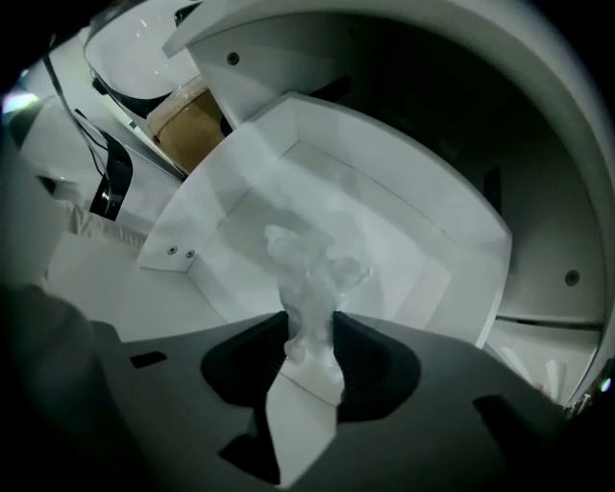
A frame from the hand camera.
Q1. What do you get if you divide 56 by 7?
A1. 8

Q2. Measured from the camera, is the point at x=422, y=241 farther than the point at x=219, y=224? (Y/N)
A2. N

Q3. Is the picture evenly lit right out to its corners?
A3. No, the corners fall away into black while the middle is brighter.

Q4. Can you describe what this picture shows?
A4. A wide-angle view from a gripper shows its jaws at a crumpled, translucent whitish item in front of an open white angular bin, with other white objects and a brown item around it.

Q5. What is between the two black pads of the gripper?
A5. Part of a crumpled, translucent whitish item

